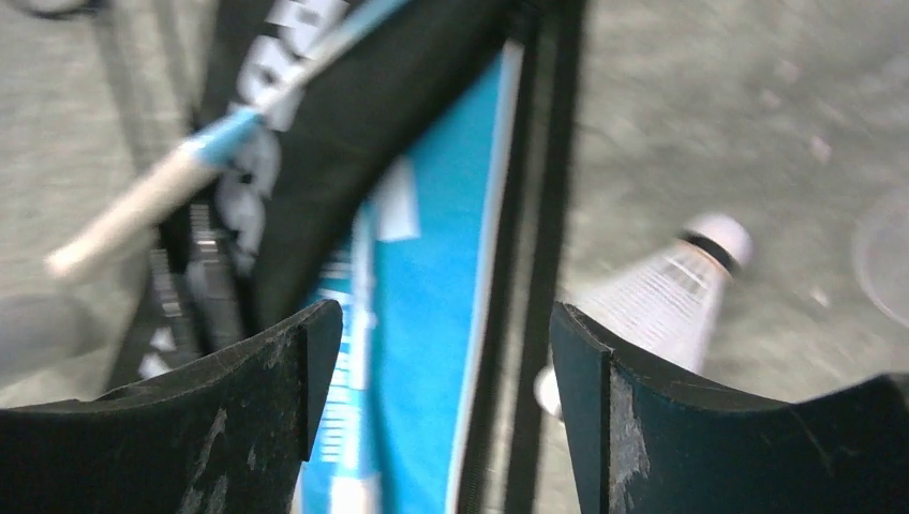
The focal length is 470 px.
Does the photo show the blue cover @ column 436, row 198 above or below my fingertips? Above
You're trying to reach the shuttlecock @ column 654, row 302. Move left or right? Right
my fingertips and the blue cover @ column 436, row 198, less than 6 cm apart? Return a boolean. False
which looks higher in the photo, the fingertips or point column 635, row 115 Point column 635, row 115
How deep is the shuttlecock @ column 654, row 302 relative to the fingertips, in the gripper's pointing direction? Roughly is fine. 1 in
